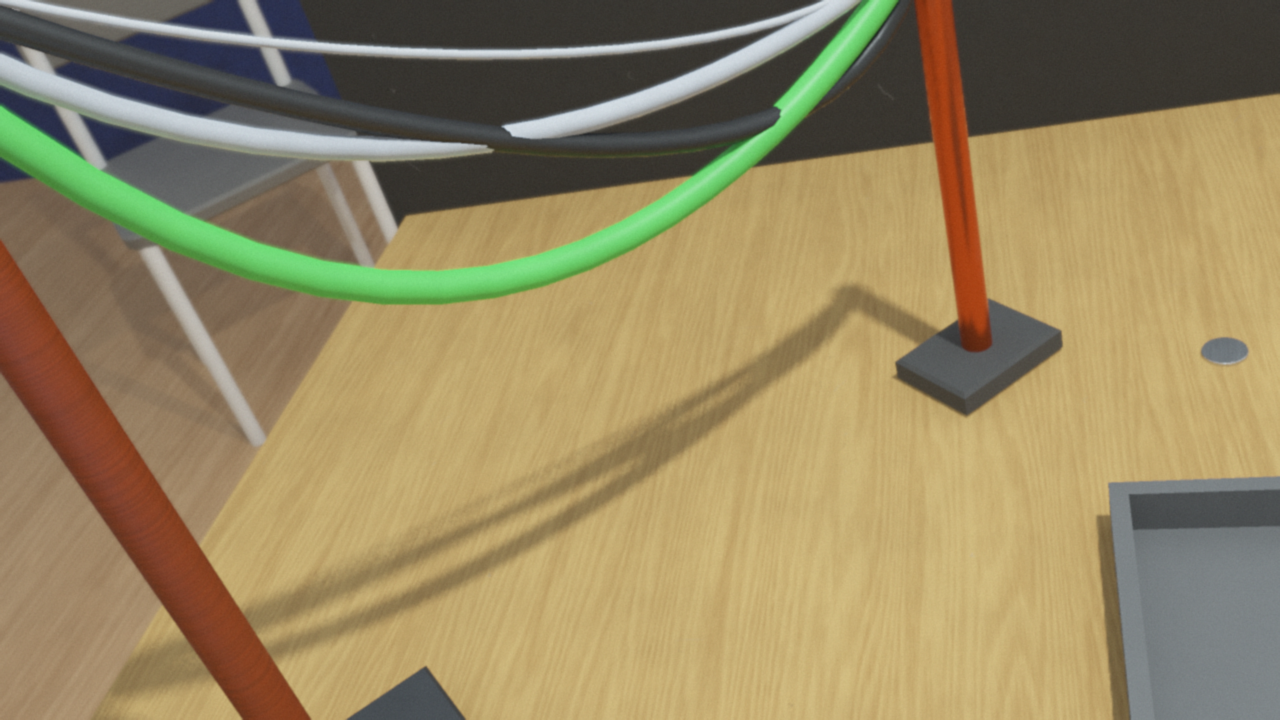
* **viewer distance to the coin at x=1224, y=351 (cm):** 62.5
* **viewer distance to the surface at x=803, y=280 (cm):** 77.7
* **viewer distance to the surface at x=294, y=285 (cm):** 43.2
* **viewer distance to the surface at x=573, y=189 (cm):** 95.3
